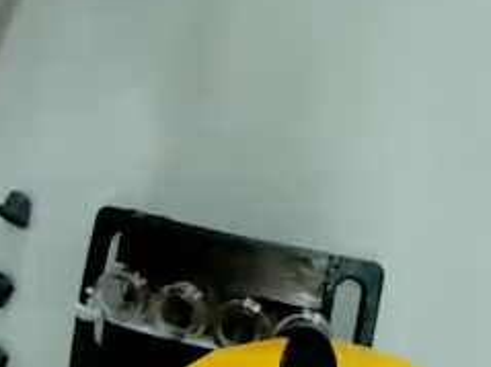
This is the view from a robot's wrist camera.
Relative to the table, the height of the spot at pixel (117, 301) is 0.051m.
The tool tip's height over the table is 0.066m.
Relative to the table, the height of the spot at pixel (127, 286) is 0.051m.
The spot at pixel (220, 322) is 0.051m above the table.
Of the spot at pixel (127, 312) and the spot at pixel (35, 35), the spot at pixel (35, 35) is lower.
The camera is 0.203m above the table.
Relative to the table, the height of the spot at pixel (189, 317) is 0.047m.
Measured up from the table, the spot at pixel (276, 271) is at 0.044m.
